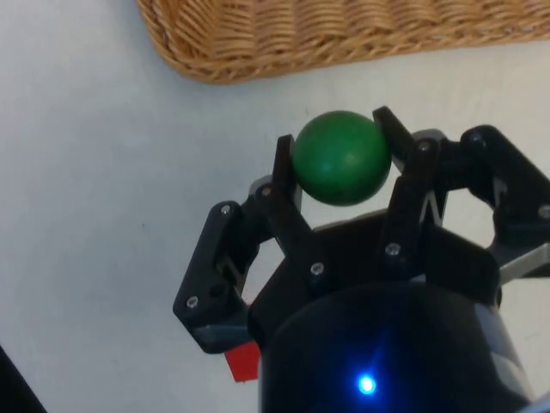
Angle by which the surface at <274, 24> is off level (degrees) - 67 degrees
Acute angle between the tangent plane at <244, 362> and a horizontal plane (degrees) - 5 degrees
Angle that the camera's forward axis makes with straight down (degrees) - 35 degrees
